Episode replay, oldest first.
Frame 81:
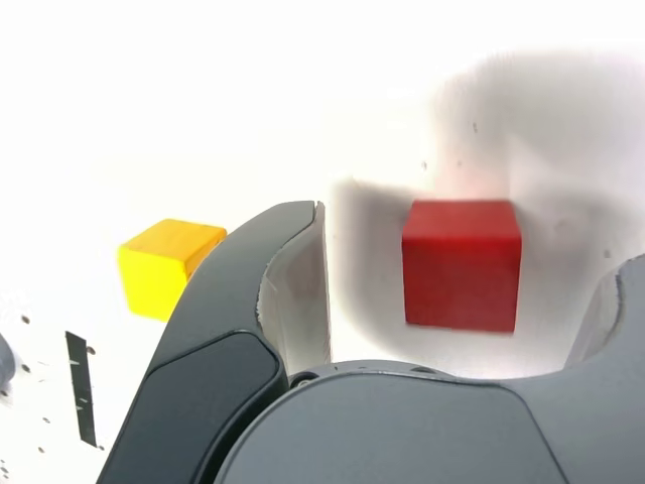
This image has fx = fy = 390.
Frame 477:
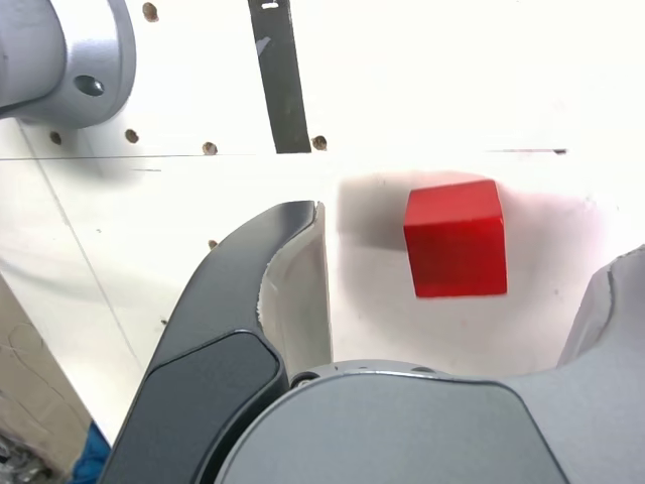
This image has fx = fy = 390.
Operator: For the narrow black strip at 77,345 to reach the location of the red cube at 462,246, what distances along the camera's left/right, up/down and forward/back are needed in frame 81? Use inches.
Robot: right by 9.7 inches / up by 3.2 inches / back by 6.9 inches
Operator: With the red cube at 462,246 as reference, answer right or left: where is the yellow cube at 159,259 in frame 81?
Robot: left
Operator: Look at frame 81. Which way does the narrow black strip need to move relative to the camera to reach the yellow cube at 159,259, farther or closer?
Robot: closer
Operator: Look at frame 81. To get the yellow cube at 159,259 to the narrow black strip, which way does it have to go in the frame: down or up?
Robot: down
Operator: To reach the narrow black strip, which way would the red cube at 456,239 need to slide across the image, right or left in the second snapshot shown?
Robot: left
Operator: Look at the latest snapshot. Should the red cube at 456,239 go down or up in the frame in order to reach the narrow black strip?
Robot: up
